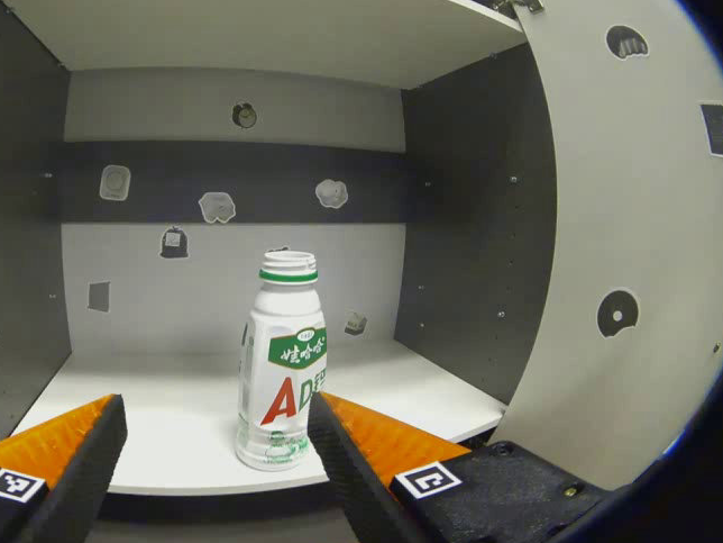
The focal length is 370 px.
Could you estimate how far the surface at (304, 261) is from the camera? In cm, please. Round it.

About 23 cm from the camera.

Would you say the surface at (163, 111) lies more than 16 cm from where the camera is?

yes

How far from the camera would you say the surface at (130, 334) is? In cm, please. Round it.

I'd say 41 cm.

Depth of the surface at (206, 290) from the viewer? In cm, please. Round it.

About 44 cm.

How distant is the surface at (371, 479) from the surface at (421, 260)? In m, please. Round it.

They're about 0.46 m apart.

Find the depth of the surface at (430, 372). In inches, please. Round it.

I'd say 19 in.

